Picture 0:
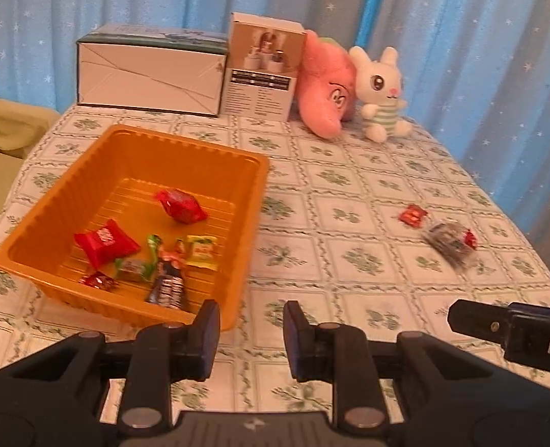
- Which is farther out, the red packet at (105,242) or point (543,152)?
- That's point (543,152).
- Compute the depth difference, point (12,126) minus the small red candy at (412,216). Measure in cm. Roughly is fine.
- About 41 cm further away.
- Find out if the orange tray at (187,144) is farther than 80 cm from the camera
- No.
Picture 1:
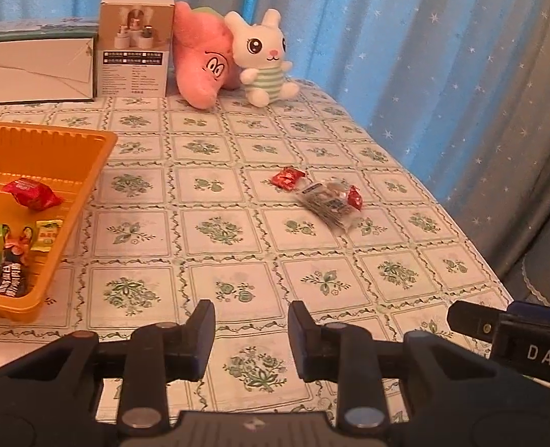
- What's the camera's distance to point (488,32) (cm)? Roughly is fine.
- I'd say 86 cm.
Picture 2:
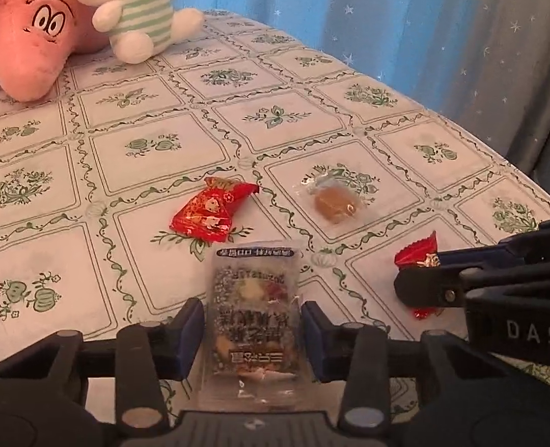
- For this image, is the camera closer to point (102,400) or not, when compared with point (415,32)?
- Yes.
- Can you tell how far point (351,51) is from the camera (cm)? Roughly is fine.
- Its depth is about 72 cm.
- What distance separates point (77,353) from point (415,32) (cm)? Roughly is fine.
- roughly 89 cm
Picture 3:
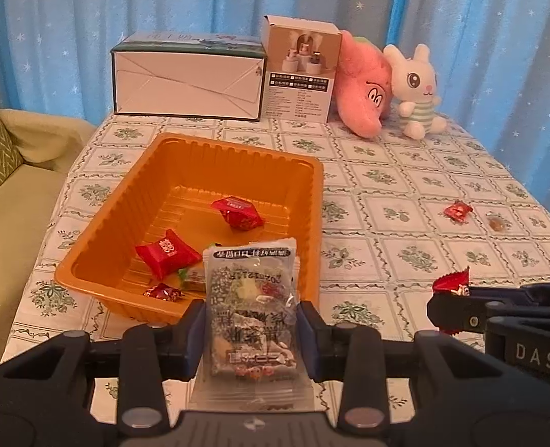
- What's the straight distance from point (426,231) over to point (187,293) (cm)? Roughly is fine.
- My estimate is 33 cm.
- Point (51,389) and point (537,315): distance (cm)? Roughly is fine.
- It's about 17 cm.
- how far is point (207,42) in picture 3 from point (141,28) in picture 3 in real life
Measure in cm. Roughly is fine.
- About 40 cm, straight-line.
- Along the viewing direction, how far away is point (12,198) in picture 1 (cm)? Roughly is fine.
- Roughly 38 cm from the viewpoint.
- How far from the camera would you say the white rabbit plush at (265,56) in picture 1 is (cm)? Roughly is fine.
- It's roughly 65 cm from the lens.
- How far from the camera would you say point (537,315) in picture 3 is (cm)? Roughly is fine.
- Point (537,315) in picture 3 sits about 13 cm away.
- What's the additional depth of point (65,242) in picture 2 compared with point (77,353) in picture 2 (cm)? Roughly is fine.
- It's 11 cm farther away.
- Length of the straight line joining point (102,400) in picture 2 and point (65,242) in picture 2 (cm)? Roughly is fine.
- Roughly 10 cm.
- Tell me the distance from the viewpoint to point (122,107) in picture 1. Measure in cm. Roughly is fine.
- I'd estimate 60 cm.
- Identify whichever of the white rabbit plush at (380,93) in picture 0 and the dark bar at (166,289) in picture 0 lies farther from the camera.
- The white rabbit plush is further away.
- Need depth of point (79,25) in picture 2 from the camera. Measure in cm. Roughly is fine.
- Somewhere near 33 cm.
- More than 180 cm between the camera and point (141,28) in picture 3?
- No.
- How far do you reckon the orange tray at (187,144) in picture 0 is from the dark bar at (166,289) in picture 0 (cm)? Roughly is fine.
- About 20 cm, straight-line.
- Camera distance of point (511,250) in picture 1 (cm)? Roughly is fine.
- I'd estimate 126 cm.
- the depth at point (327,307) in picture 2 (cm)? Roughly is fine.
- It's about 18 cm away.
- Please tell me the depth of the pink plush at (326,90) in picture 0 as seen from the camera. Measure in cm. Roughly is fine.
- I'd estimate 69 cm.
